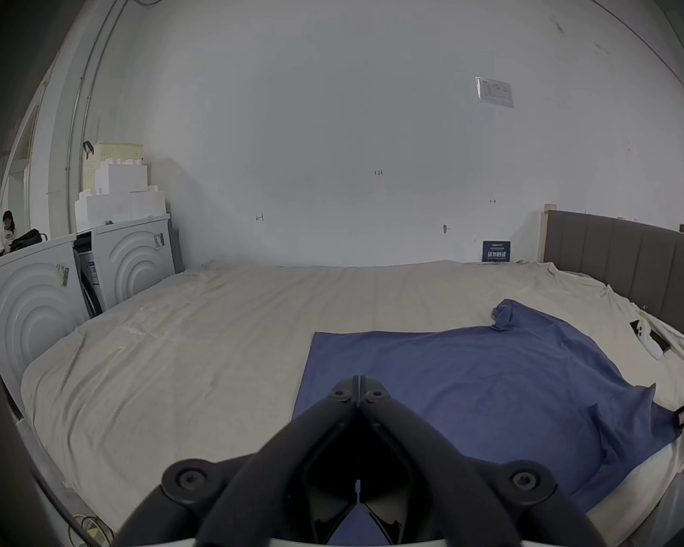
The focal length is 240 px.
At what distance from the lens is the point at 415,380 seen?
0.39 meters

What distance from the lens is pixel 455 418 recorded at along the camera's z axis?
0.970ft

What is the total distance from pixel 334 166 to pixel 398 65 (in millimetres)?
663

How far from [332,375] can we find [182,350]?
0.36 meters

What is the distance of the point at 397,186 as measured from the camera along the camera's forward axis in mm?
1125

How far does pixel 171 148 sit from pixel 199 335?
54.72 inches

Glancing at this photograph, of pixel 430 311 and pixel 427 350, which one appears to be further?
pixel 430 311

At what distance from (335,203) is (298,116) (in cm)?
51.0

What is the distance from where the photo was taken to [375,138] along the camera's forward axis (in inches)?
42.26

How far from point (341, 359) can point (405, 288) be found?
43.9 cm

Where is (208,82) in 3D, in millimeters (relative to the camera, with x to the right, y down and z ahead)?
(-851, -1167, 1057)

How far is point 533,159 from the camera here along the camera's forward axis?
958 mm

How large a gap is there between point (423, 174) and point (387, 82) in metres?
0.52

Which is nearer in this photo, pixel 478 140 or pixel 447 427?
pixel 447 427

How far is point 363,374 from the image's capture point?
414 millimetres

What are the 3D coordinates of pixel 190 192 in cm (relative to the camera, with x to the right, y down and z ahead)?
(-93.3, -49.0, 126.9)

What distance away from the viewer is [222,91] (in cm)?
107.1

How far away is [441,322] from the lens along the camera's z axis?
1.872 ft

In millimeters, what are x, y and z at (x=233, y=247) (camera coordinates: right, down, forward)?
(-627, -148, 1326)

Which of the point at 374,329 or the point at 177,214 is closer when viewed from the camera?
the point at 374,329

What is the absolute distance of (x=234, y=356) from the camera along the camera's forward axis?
47.1 centimetres

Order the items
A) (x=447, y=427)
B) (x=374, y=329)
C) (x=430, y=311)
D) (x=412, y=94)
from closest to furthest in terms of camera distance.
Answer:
(x=447, y=427) < (x=374, y=329) < (x=430, y=311) < (x=412, y=94)

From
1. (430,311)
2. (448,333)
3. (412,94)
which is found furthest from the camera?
(412,94)
